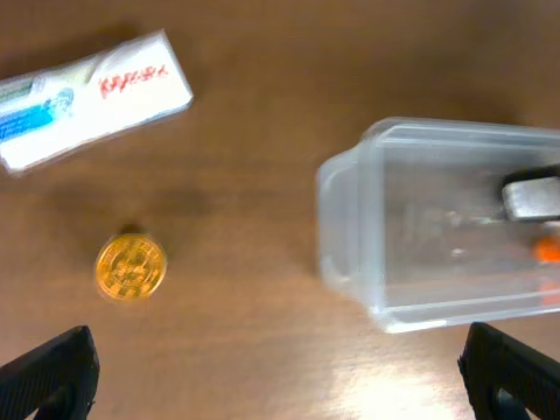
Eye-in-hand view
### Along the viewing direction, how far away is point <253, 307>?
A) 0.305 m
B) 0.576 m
A

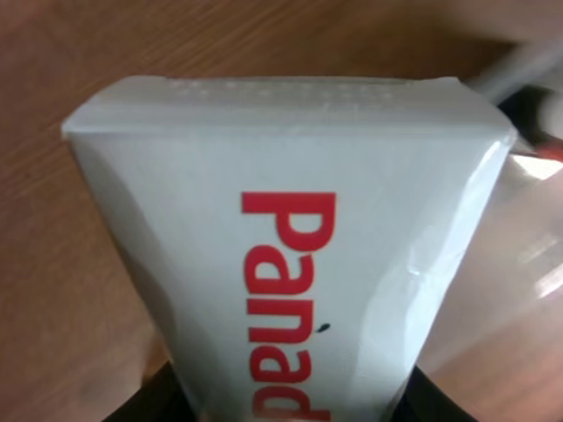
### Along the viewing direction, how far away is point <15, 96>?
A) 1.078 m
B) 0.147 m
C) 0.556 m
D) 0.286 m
D

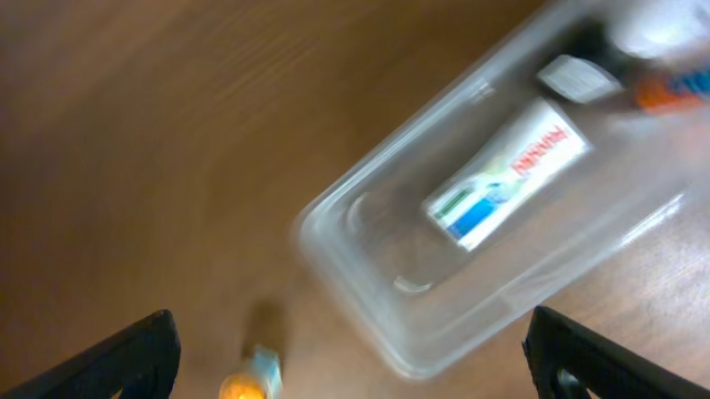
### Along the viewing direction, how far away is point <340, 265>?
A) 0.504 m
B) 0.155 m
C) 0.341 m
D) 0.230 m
D

